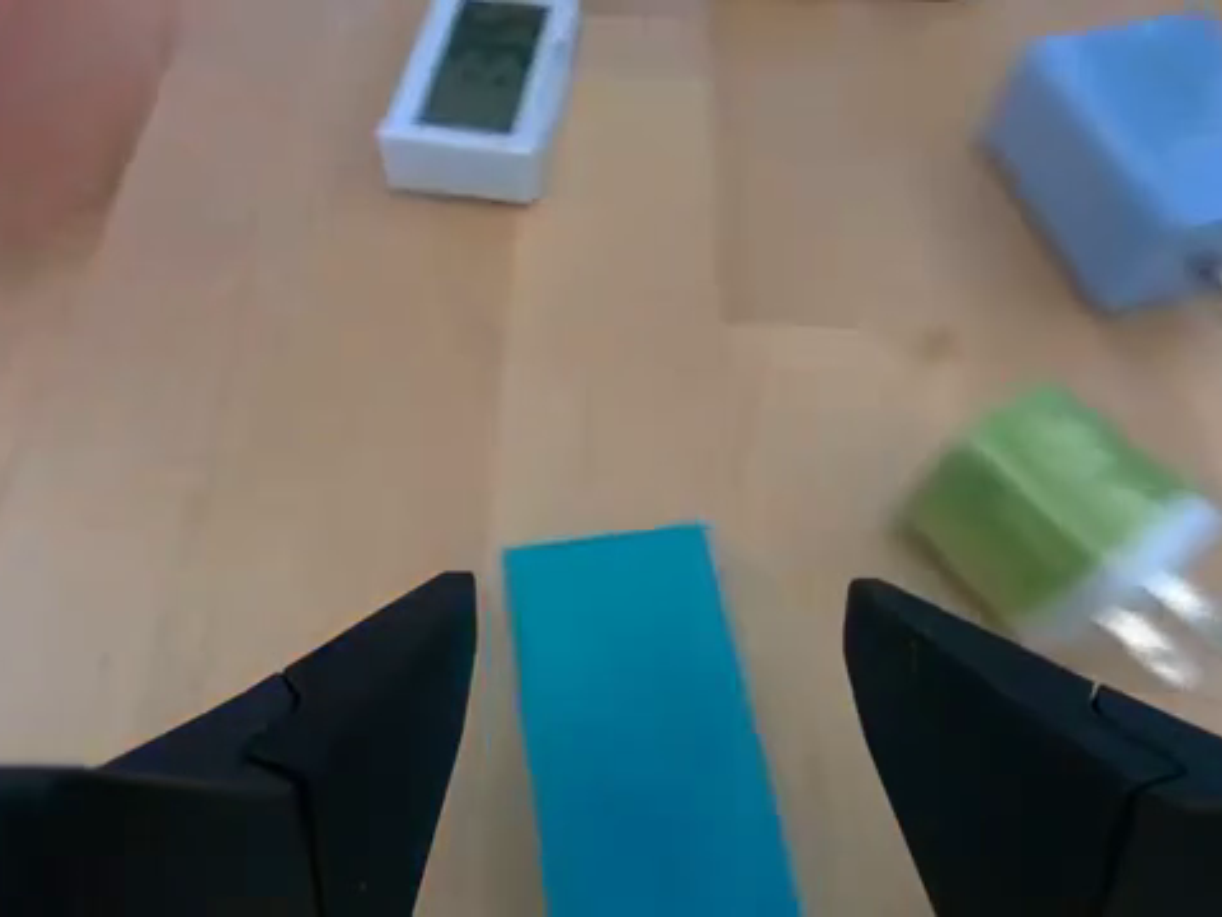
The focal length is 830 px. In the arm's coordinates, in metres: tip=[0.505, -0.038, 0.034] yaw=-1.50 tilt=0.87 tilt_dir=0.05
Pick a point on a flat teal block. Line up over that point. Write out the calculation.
Flat teal block: at (637, 714)
Where the gripper would land: (646, 650)
Offset right in the image ≈ -0.002 m
Offset up in the image ≈ -0.010 m
Image right, in the arm's axes = (cos(yaw), sin(yaw)) = (cos(-1.50), sin(-1.50)) = (0.071, -0.997)
Image up, in the arm's axes = (-sin(yaw), cos(yaw)) = (0.997, 0.071)
Move = offset right · image right + offset up · image up = -0.002 · (0.071, -0.997) + (-0.010) · (0.997, 0.071) = (-0.010, 0.001) m
New position = tip + move = (0.505, -0.038) + (-0.010, 0.001) = (0.495, -0.037) m
Length of the move = √((-0.010)² + 0.001²) = 0.010 m
Lined up to begin with (within 0.02 m)? 0.010 < 0.02, so yes
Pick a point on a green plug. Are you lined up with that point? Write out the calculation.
Green plug: at (1057, 520)
Where the gripper would land: (646, 650)
Offset right in the image ≈ 0.061 m
Offset up in the image ≈ 0.016 m
Image right, in the arm's axes = (cos(yaw), sin(yaw)) = (cos(-1.50), sin(-1.50)) = (0.071, -0.997)
Image up, in the arm's axes = (-sin(yaw), cos(yaw)) = (0.997, 0.071)
Move = offset right · image right + offset up · image up = 0.061 · (0.071, -0.997) + 0.016 · (0.997, 0.071) = (0.020, -0.060) m
New position = tip + move = (0.505, -0.038) + (0.020, -0.060) = (0.525, -0.098) m
Length of the move = √(0.020² + (-0.060)²) = 0.063 m
Lined up (within 0.02 m)? 0.063 ≥ 0.02, so no
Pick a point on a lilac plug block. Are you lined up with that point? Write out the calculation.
Lilac plug block: at (1159, 154)
Where the gripper would land: (646, 650)
Offset right in the image ≈ 0.103 m
Offset up in the image ≈ 0.094 m
Image right, in the arm's axes = (cos(yaw), sin(yaw)) = (cos(-1.50), sin(-1.50)) = (0.071, -0.997)
Image up, in the arm's axes = (-sin(yaw), cos(yaw)) = (0.997, 0.071)
Move = offset right · image right + offset up · image up = 0.103 · (0.071, -0.997) + 0.094 · (0.997, 0.071) = (0.101, -0.096) m
New position = tip + move = (0.505, -0.038) + (0.101, -0.096) = (0.606, -0.134) m
Length of the move = √(0.101² + (-0.096)²) = 0.139 m
Lined up (within 0.02 m)? 0.139 ≥ 0.02, so no
